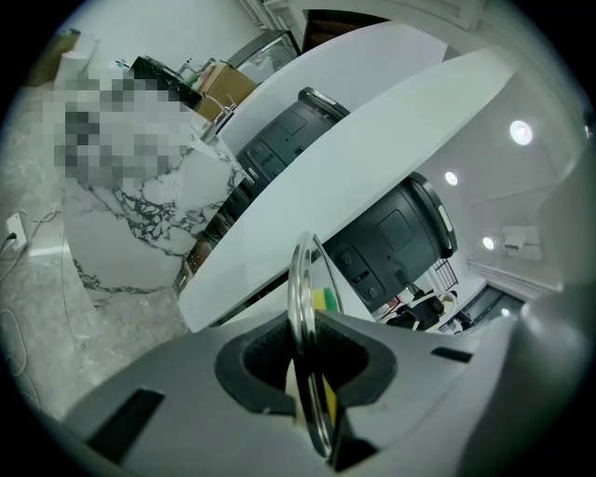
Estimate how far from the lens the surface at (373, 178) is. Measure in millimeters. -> 286 millimeters
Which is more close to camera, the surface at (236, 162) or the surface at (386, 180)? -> the surface at (386, 180)
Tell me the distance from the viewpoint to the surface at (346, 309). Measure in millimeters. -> 450 millimeters
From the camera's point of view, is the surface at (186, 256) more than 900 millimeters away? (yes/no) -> no
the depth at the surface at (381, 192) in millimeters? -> 287 millimeters
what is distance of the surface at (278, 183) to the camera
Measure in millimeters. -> 367 millimeters
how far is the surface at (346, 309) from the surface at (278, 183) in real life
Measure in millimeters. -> 470 millimeters
